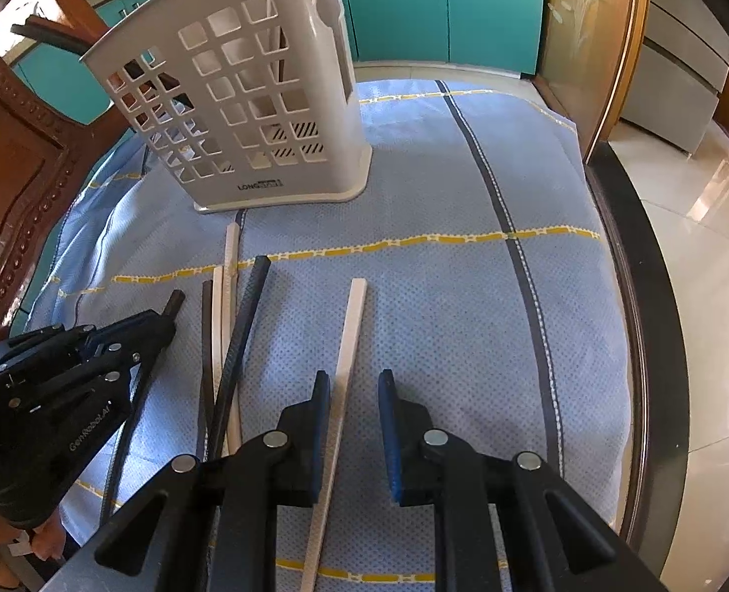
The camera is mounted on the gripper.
### pale chopstick visible? True or false?
True

### Let me know the depth of pixel (445, 458). Answer in metres.
About 0.069 meters

### For the log: distance between pixel (344, 317) and pixel (274, 348) (metres)?
About 0.037 meters

